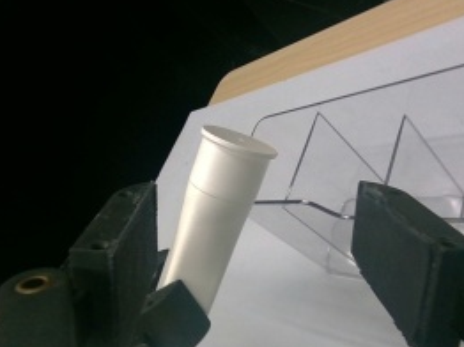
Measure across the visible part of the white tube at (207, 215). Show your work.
Real size: about 2.4 cm
Edges: (183, 205), (240, 229)
Size in pixels = sqrt((240 - 183)^2 + (229 - 205)^2) = 62 px
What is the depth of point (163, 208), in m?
0.502
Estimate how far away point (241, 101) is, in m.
0.502
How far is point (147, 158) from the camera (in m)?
1.290
